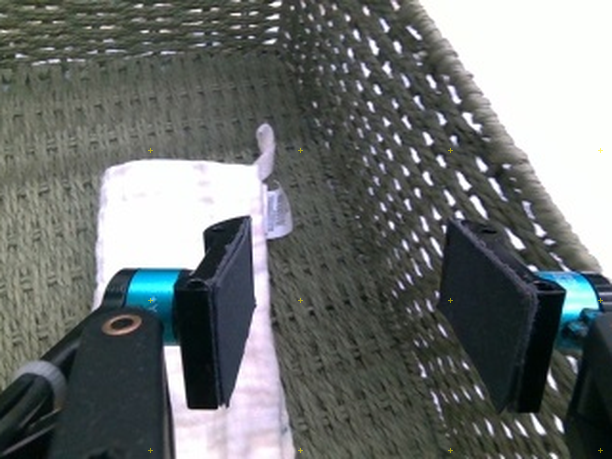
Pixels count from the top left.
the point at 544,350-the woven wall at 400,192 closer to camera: the point at 544,350
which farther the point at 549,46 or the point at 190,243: the point at 549,46
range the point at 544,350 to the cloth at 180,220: 164 mm
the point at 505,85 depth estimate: 333 mm
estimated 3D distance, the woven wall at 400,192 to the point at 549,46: 295 mm
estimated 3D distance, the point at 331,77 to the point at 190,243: 115 mm
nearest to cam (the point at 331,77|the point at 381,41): the point at 381,41
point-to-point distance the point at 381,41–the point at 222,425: 174 mm
